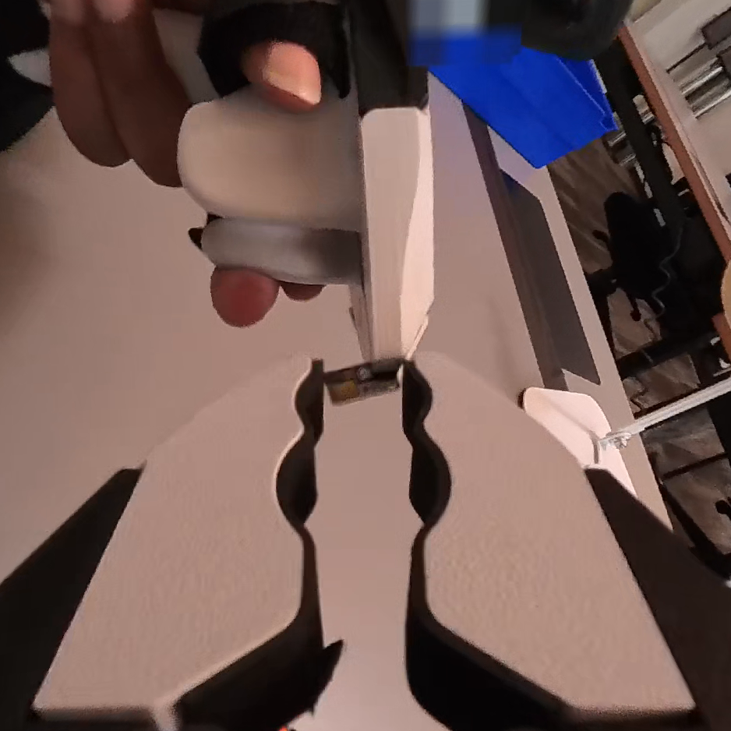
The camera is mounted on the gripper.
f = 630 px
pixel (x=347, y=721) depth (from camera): 26.0 centimeters.
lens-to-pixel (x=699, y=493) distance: 313.6 centimeters.
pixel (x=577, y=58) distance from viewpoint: 22.3 centimeters.
